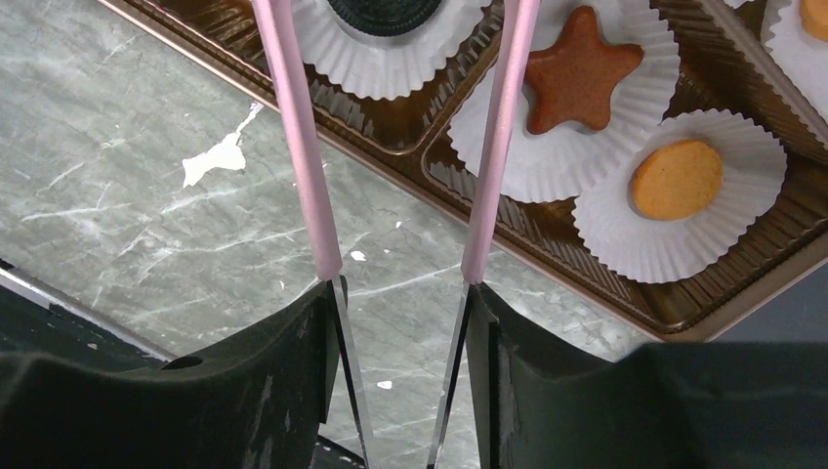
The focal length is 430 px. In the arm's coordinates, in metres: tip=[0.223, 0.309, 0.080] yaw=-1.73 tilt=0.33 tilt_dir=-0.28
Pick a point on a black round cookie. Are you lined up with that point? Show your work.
Black round cookie: pixel (387, 19)
Spot straight below the gripper: (404, 197)
Error right in the image: about -0.004 m
Error up in the image: about 0.080 m
Image right, in the arm's axes = (cos(yaw), sin(yaw)) = (cos(-1.73), sin(-1.73)) = (-0.159, -0.987)
Image up, in the arm's axes = (-sin(yaw), cos(yaw)) = (0.987, -0.159)
Move = error right * image right + error up * image up = -0.004 * (-0.159, -0.987) + 0.080 * (0.987, -0.159) = (0.080, -0.009) m
New position = tip + move = (0.223, 0.309) + (0.080, -0.009) = (0.303, 0.300) m
Distance to move = sqrt(0.080^2 + (-0.009)^2) = 0.081 m
Lined up (within 0.02 m)? 0.081 >= 0.02, so no
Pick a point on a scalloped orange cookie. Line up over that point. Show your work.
Scalloped orange cookie: pixel (677, 178)
Spot straight below the gripper: (404, 197)
Error right in the image: about 0.130 m
Error up in the image: about 0.011 m
Image right, in the arm's axes = (cos(yaw), sin(yaw)) = (cos(-1.73), sin(-1.73)) = (-0.159, -0.987)
Image up, in the arm's axes = (-sin(yaw), cos(yaw)) = (0.987, -0.159)
Move = error right * image right + error up * image up = 0.130 * (-0.159, -0.987) + 0.011 * (0.987, -0.159) = (-0.010, -0.130) m
New position = tip + move = (0.223, 0.309) + (-0.010, -0.130) = (0.213, 0.179) m
Distance to move = sqrt((-0.010)^2 + (-0.130)^2) = 0.130 m
Lined up before the move (within 0.02 m)? 0.130 >= 0.02, so no
